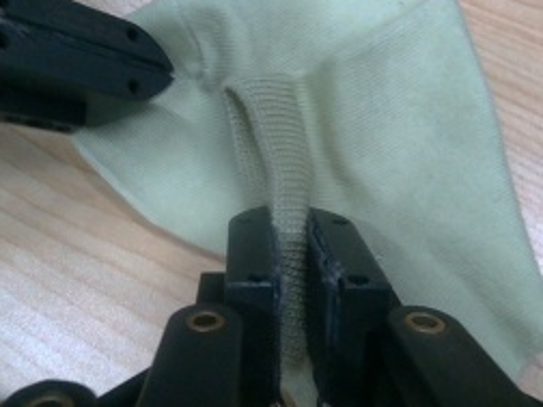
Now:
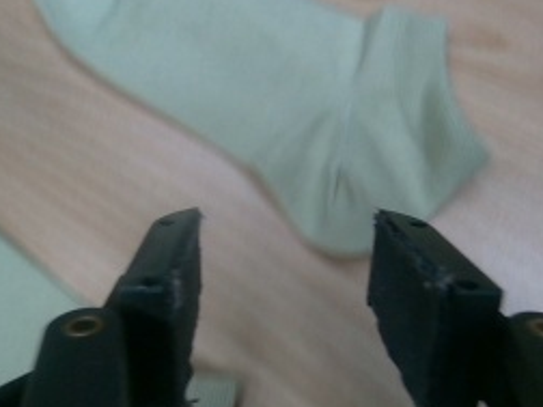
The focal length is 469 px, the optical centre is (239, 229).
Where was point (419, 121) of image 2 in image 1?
out of view
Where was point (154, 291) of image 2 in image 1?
on the gripper
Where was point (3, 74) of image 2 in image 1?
[69, 171]
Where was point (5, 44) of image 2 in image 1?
hidden
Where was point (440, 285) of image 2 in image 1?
on the gripper
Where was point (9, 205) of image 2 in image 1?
hidden
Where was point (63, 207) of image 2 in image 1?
out of view
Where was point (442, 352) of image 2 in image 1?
on the gripper
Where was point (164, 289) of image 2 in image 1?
on the gripper
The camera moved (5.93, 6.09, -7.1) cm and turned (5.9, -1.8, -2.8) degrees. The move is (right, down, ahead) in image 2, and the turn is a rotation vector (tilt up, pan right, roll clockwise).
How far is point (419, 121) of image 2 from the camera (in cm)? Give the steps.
Same point in image 1: out of view, so can't triangulate
Depth by eye ≈ 17.4 cm
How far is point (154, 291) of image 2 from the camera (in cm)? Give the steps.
Same point in image 1: it moves with the camera, so can't triangulate
Depth by eye ≈ 7.5 cm
